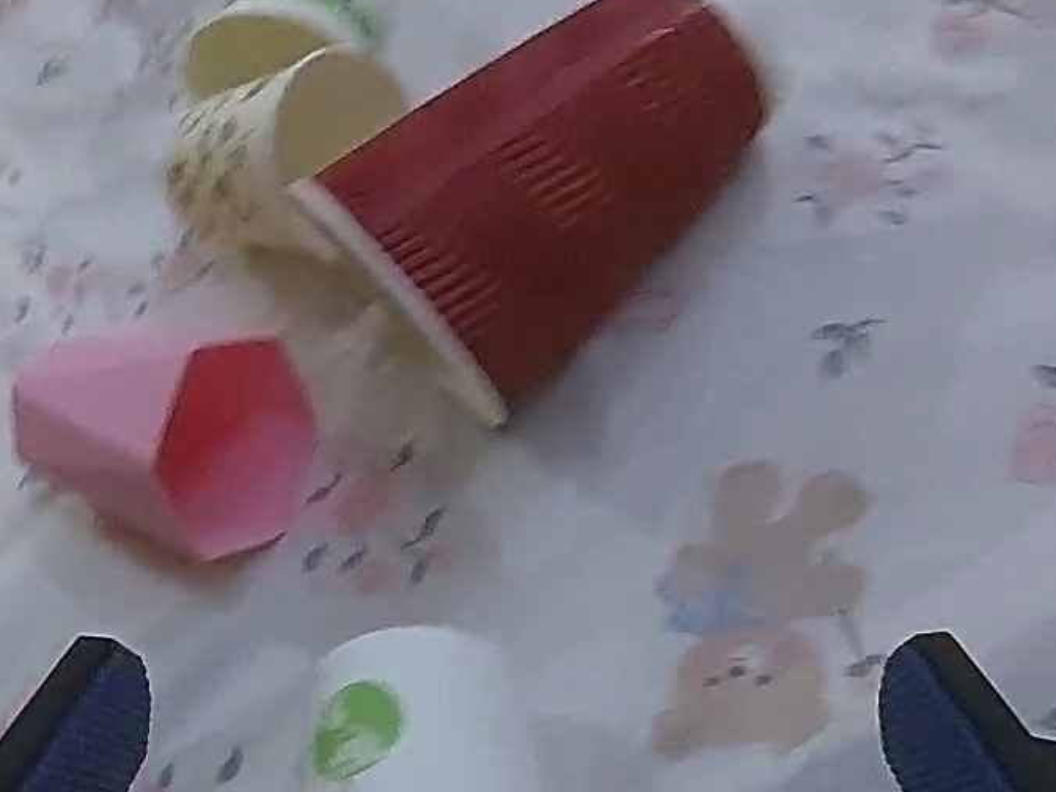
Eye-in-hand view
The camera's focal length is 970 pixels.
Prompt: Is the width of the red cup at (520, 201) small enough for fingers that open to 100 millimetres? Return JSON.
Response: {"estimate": true}

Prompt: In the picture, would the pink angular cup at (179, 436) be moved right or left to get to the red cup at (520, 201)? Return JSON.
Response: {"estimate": "right"}

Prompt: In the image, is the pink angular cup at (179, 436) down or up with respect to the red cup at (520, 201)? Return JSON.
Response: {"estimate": "down"}

